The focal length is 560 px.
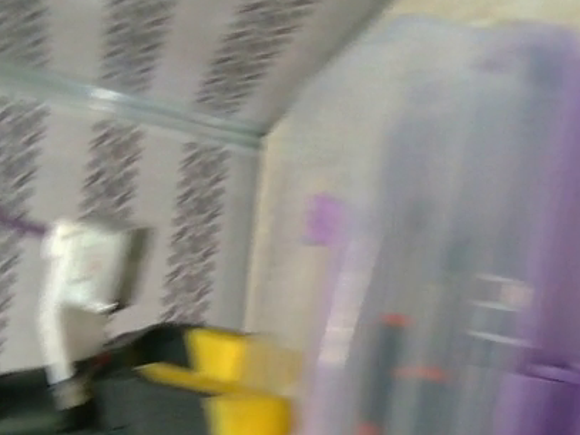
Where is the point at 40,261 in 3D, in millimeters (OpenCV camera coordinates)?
(-341, 61, 761)

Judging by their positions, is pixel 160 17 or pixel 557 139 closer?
pixel 557 139

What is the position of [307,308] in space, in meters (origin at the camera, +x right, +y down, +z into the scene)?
(0.007, 0.037, 0.227)

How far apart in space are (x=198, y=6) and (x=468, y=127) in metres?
0.507

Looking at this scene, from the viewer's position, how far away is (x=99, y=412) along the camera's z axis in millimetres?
229

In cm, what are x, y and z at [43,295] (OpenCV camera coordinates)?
(-33.5, 10.7, 75.3)

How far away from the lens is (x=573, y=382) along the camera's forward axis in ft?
0.533

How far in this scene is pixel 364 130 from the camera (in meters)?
0.203

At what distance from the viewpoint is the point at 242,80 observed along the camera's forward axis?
76.0cm

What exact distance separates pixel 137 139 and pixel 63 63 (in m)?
0.142

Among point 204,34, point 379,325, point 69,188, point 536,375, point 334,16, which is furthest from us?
point 69,188

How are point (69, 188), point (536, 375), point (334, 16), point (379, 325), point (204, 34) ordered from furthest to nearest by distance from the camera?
point (69, 188) → point (204, 34) → point (334, 16) → point (379, 325) → point (536, 375)

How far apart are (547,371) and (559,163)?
63 millimetres

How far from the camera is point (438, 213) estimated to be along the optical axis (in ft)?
0.575

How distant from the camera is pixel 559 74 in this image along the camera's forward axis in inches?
6.99

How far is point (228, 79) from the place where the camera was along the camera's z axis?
2.492ft

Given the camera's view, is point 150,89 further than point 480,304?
Yes

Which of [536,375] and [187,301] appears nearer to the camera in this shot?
[536,375]

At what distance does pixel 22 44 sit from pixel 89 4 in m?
0.150

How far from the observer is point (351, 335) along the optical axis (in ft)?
0.609

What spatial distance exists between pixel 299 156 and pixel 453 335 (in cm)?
12.7

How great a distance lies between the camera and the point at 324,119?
9.71 inches

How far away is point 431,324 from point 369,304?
0.020 meters
